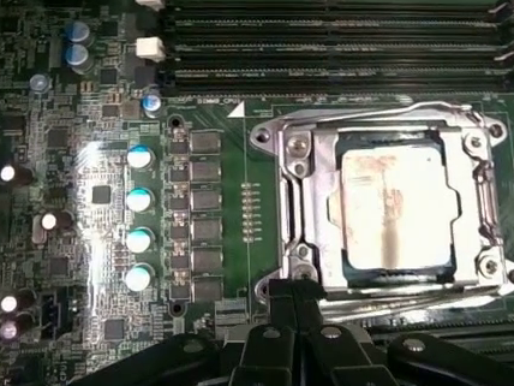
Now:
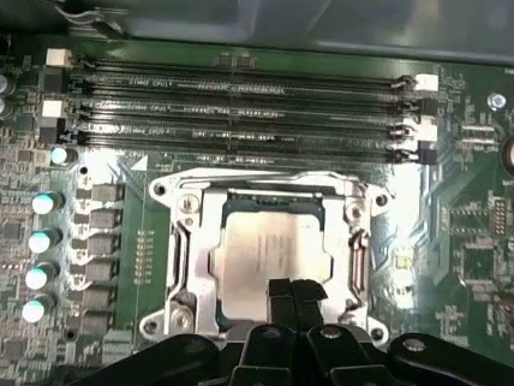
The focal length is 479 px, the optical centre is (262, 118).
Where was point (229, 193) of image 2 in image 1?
[340, 132]
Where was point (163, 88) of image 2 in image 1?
[255, 27]
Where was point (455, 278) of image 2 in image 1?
out of view
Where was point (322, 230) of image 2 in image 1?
[444, 164]
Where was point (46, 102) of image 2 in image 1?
[139, 41]
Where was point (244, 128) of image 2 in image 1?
[343, 65]
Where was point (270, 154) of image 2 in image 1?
[374, 91]
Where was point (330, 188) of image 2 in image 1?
[441, 121]
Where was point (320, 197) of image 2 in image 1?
[435, 130]
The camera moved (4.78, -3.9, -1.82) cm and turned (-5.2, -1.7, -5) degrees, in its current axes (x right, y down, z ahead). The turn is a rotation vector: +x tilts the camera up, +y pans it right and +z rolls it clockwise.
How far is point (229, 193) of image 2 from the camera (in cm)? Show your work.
In image 1: (340, 132)
Lens distortion: small
Corrected for the turn = (340, 132) rotated by (5.2, 1.7, 5) degrees = (355, 96)
Parallax in x = 355 − 229 = 126 px
Pixels from centre = 355 − 262 = 93 px
Depth = (focal length × move right − pixels from centre × move ahead) ÷ parallax = (479 × 4.78 − 93 × (-1.82)) ÷ 126 = (2289.62 − (-169.26)) ÷ 126 = 2458.88 ÷ 126 = 19.5 cm
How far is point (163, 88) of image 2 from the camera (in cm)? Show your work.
In image 1: (255, 27)
Lens distortion: small
Corrected for the turn = (255, 27) rotated by (5.2, 1.7, 5) degrees = (279, -19)
Parallax in x = 279 − 163 = 116 px
Pixels from centre = 279 − 262 = 17 px
Depth = (focal length × move right − pixels from centre × move ahead) ÷ parallax = (479 × 4.78 − 17 × (-1.82)) ÷ 116 = (2289.62 − (-30.94)) ÷ 116 = 2320.56 ÷ 116 = 20.0 cm
